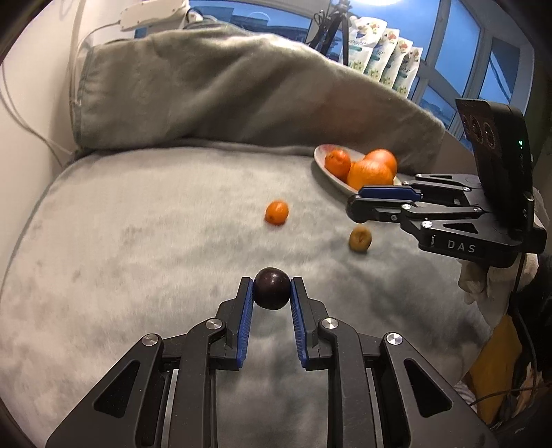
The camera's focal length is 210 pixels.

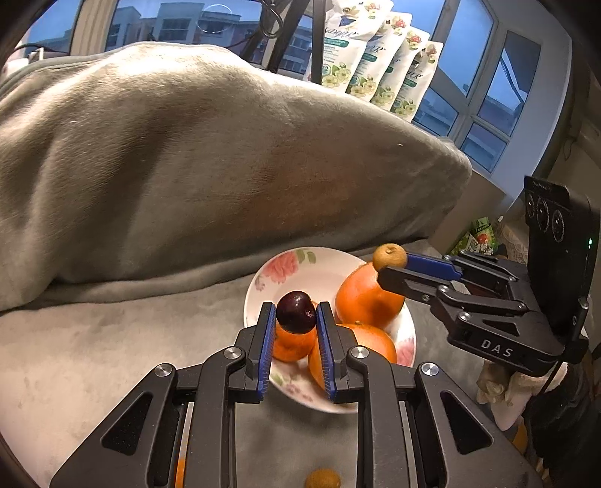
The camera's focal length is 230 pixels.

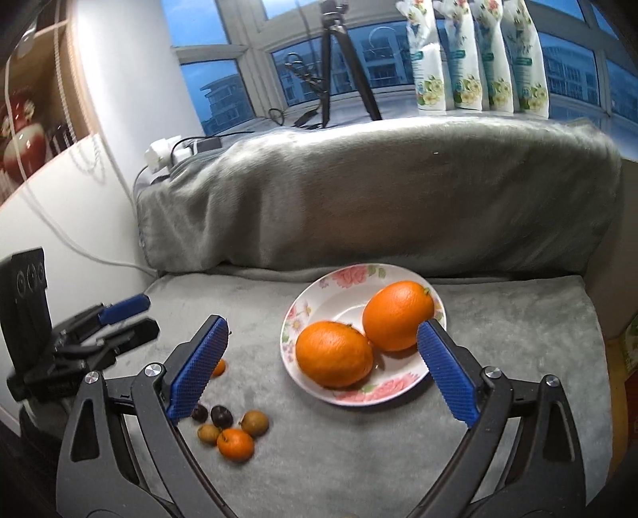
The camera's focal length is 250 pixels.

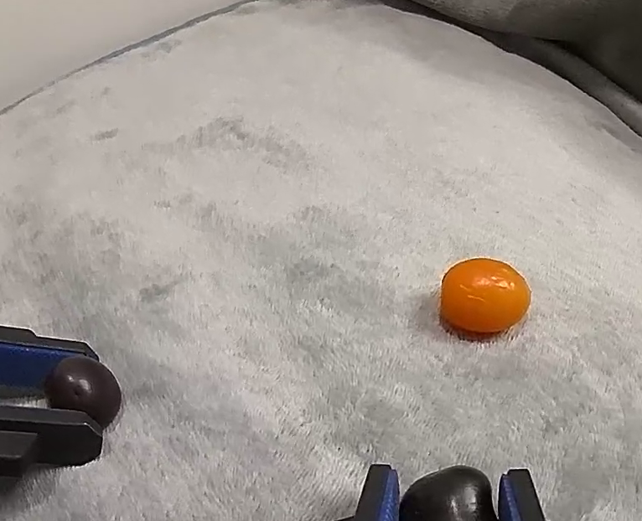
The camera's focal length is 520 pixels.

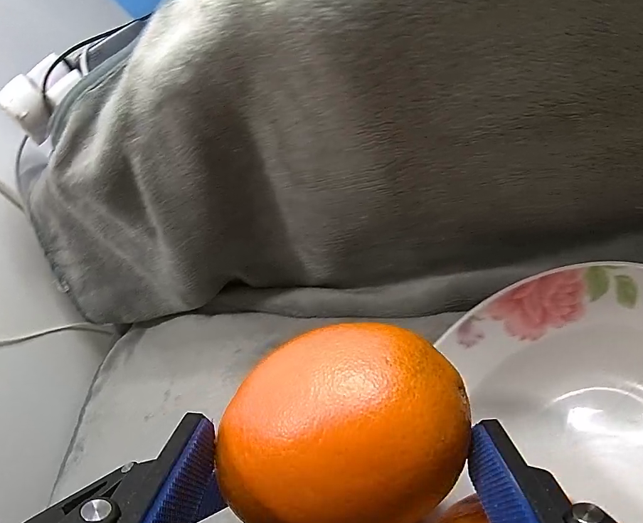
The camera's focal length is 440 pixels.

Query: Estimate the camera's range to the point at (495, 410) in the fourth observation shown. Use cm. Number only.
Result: 14
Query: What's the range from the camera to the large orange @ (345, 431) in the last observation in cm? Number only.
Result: 9
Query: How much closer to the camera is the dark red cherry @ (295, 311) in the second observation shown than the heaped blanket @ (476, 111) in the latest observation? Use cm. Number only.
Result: 2
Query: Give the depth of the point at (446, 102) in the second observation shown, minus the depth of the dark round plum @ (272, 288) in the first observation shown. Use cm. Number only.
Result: 103
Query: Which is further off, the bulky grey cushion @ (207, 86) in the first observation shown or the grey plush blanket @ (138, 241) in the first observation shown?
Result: bulky grey cushion
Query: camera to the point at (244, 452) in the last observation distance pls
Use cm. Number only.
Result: 10
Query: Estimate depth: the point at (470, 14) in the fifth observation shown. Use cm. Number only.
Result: 11
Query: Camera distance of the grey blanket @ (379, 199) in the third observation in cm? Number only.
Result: 26
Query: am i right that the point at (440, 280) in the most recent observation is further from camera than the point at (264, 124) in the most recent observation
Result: yes
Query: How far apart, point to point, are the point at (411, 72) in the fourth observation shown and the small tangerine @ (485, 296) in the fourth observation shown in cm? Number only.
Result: 18
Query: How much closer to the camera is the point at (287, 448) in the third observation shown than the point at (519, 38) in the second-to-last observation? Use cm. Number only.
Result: 12
